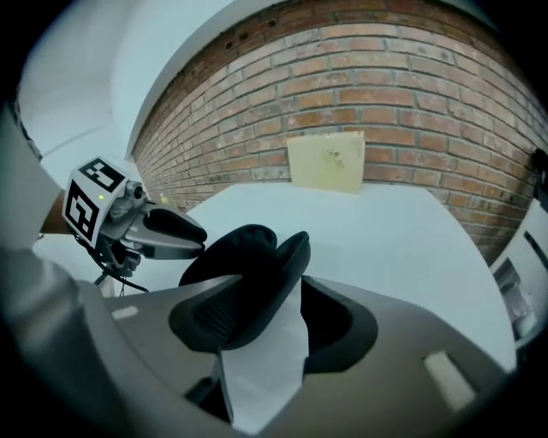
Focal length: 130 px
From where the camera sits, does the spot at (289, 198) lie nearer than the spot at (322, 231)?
Nope.
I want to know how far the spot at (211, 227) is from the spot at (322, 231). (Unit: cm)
27.3 centimeters.
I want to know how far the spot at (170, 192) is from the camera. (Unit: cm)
112.7 centimeters.
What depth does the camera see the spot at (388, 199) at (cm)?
27.2 centimeters.
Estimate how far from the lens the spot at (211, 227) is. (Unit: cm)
32.7 centimeters.
